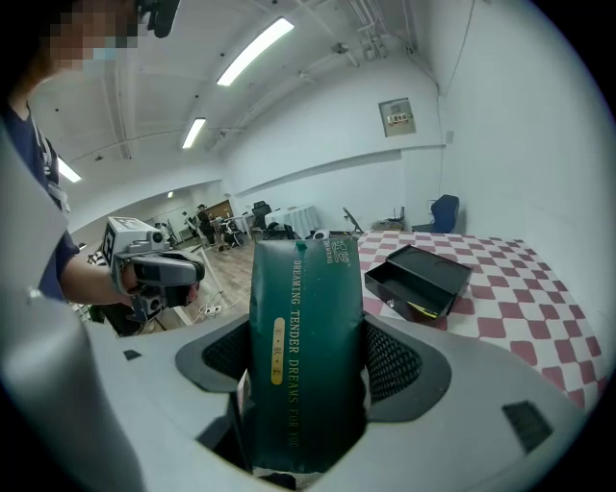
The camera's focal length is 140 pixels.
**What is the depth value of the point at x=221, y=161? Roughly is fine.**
Approx. 4.1 metres

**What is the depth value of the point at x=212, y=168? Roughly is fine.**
Approx. 3.9 metres

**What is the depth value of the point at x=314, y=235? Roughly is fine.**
Approx. 3.0 metres

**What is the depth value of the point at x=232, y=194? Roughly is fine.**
Approx. 4.5 metres

